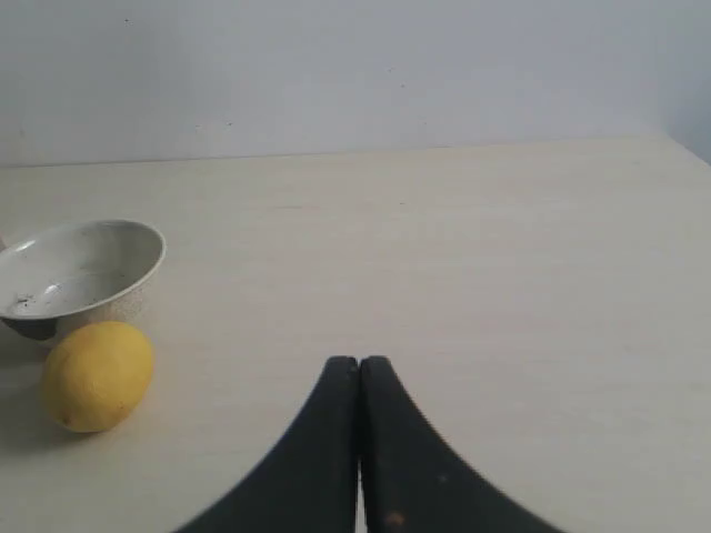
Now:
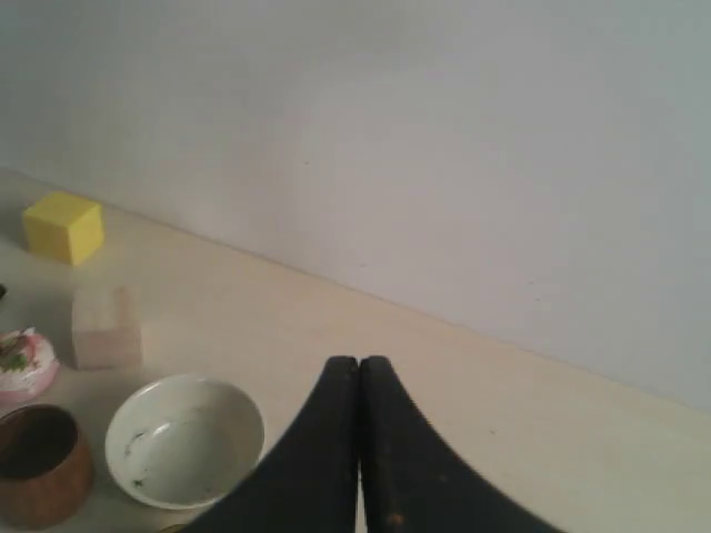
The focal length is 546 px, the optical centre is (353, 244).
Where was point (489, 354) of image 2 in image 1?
[383, 158]
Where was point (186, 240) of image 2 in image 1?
[31, 168]
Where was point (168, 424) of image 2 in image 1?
[59, 284]
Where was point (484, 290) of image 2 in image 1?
[355, 95]
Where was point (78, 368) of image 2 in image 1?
out of view
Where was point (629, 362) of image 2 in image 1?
[508, 115]
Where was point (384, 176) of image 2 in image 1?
out of view
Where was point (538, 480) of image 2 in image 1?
[461, 217]
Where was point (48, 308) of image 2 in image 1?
out of view
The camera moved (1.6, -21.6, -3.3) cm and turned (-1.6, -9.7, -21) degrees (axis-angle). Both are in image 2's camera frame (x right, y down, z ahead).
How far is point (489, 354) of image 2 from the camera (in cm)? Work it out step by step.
In image 1: (383, 158)
Lens distortion: small
Corrected for the turn = (383, 158) rotated by (1.6, 9.7, 21) degrees = (509, 174)
Shift in y = 174 - 354 = -180 px
Pixels from centre = 174 - 244 = -70 px
Depth = (focal length · move down - pixels from centre · move ahead) / shift = (546 · (-21.6) - (-70) · (-3.3)) / (-180) = (-11793.6 - 231) / (-180) = -12024.6 / (-180) = 66.8 cm
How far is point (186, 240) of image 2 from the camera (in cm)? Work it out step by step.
In image 1: (31, 168)
Lens distortion: small
Corrected for the turn = (31, 168) rotated by (1.6, 9.7, 21) degrees = (188, 72)
Shift in y = 72 - 240 = -168 px
Pixels from centre = 72 - 244 = -172 px
Depth = (focal length · move down - pixels from centre · move ahead) / shift = (546 · (-21.6) - (-172) · (-3.3)) / (-168) = (-11793.6 - 567.6) / (-168) = -12361.2 / (-168) = 73.6 cm
